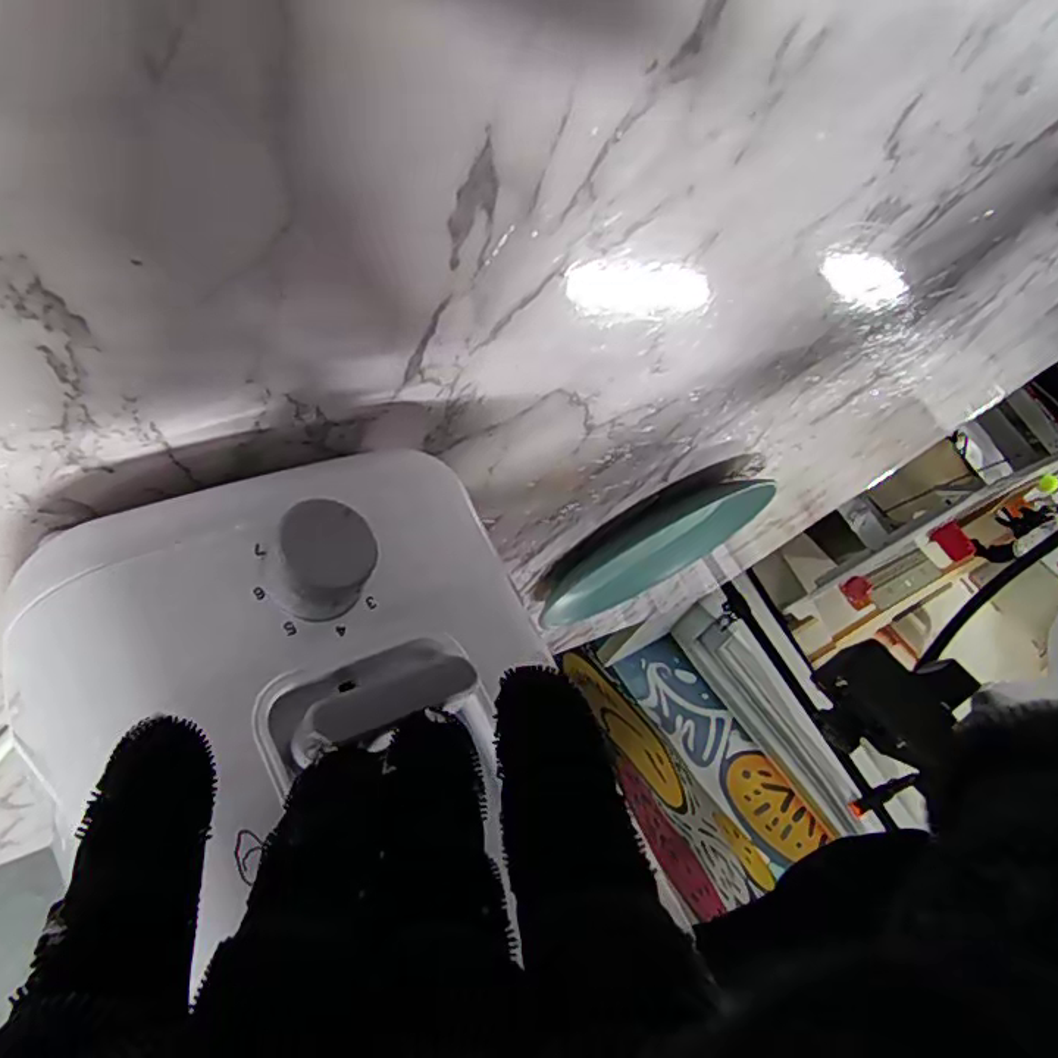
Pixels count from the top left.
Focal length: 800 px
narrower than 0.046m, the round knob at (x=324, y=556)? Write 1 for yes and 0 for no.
1
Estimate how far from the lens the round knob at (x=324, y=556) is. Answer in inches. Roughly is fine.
approx. 7in
